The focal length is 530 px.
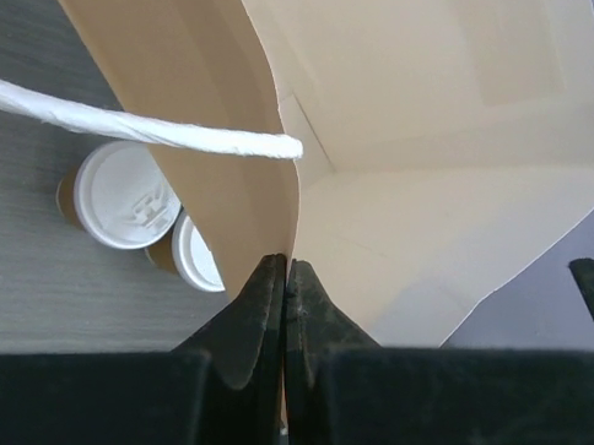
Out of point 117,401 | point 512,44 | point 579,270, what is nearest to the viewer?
point 117,401

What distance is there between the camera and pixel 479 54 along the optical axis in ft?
0.975

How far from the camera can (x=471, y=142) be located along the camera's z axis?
320 millimetres

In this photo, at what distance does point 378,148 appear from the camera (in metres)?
0.359

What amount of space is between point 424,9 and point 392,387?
1.020 feet

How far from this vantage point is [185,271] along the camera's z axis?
46.9cm

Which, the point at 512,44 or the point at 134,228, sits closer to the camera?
the point at 512,44

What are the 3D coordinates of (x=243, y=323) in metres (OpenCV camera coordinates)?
(-0.010, 0.018, 0.096)

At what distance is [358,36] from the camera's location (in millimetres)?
332

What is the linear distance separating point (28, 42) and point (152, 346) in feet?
1.040

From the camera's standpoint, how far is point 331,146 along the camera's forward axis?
1.226 feet

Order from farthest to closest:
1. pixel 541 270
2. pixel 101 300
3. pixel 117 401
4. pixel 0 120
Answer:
pixel 541 270
pixel 101 300
pixel 0 120
pixel 117 401

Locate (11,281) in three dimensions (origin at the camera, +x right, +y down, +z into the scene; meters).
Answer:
(-0.247, 0.051, 0.456)

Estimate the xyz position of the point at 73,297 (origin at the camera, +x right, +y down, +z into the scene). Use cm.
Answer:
(-20.9, 7.0, 49.4)

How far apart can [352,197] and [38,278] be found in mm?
300

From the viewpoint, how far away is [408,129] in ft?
1.124

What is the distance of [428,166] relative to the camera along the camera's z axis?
0.344 metres

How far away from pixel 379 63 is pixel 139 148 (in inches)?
8.23

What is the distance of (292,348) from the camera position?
8.7cm

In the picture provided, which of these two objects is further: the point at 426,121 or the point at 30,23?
the point at 30,23

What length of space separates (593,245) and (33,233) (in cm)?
80.2

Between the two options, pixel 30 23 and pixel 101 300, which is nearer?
pixel 30 23

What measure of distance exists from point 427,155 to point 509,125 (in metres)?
0.056
